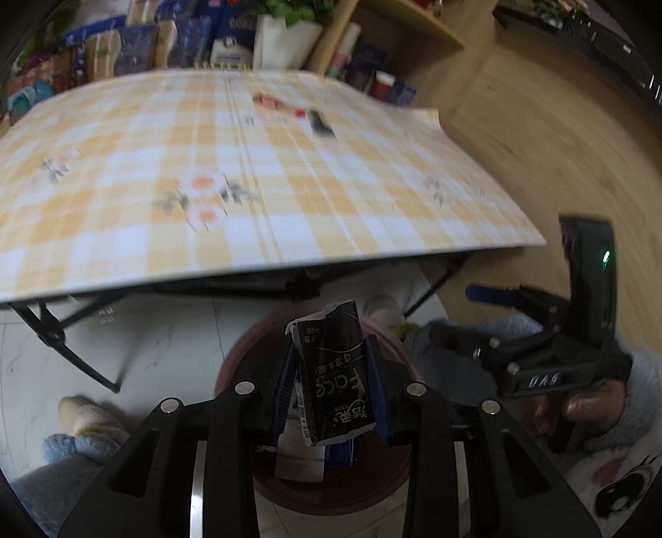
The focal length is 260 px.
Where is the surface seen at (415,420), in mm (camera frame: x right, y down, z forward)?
(27, 46, 68)

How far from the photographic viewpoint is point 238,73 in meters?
0.397

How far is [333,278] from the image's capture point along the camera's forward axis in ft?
1.278

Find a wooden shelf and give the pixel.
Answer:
[393,37]

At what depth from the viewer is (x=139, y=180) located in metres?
0.141

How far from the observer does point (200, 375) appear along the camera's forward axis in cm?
50.3

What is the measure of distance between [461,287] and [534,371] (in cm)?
82.1

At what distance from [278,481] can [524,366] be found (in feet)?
1.021

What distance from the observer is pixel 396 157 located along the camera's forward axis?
32.8 centimetres

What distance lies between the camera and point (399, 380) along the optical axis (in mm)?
88

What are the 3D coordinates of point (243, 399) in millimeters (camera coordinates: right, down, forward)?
(-27, 39, 71)

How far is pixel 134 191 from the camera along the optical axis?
0.133m

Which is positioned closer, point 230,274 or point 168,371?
point 230,274

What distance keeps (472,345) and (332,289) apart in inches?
26.07

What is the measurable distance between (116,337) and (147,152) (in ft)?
1.775

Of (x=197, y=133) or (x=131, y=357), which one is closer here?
(x=197, y=133)

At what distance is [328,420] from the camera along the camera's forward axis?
0.339 feet

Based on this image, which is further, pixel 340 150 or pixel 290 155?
pixel 340 150

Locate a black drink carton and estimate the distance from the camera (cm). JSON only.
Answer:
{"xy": [337, 385], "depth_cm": 11.0}

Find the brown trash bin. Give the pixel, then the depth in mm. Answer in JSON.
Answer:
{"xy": [248, 343], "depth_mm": 266}
